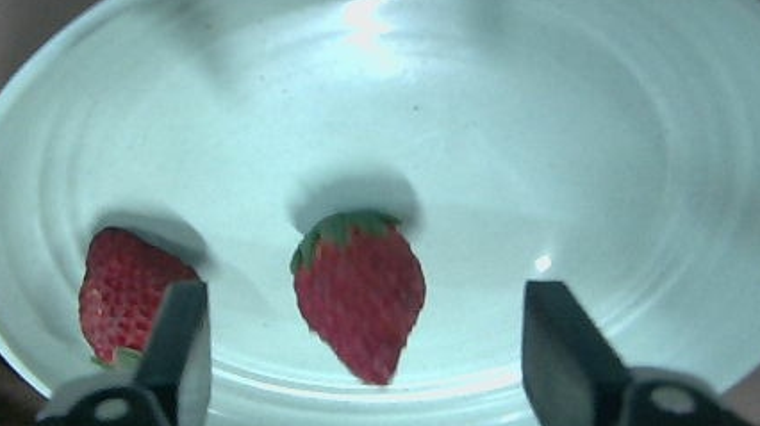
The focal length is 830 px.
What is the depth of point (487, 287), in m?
0.220
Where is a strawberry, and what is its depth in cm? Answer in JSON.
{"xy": [359, 282], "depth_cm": 19.6}
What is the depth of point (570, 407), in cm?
12.4
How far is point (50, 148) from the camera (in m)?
0.174
